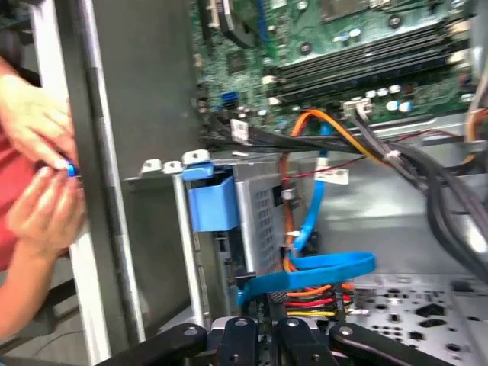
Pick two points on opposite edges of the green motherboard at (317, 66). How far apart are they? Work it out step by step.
Actual size ≈ 25.0 cm
Edge pixels: (195, 66), (470, 66)
Size in pixels = 470 − 195 = 275 px
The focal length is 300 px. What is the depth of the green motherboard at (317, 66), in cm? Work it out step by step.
Depth = focal length × actual size / size in pixels = 300 × 25.0 / 275 = 27.3 cm
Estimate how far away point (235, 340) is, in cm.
9.8
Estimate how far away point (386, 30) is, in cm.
25.1
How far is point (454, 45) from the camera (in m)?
0.22
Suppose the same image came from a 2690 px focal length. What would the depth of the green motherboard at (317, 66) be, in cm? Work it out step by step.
Depth = focal length × actual size / size in pixels = 2690 × 25.0 / 275 = 244.5 cm
